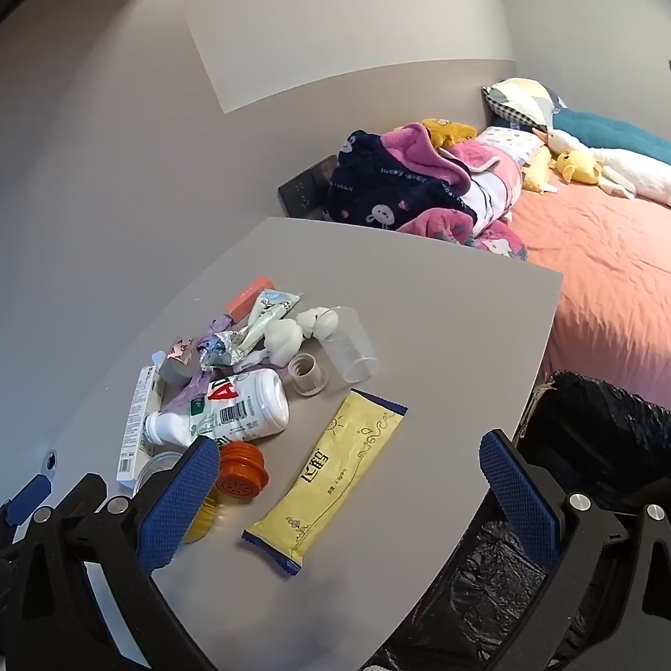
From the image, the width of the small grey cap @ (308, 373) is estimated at 1.5 inches.
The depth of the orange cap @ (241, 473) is 7.9 inches.
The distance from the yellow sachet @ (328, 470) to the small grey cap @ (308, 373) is 3.3 inches.
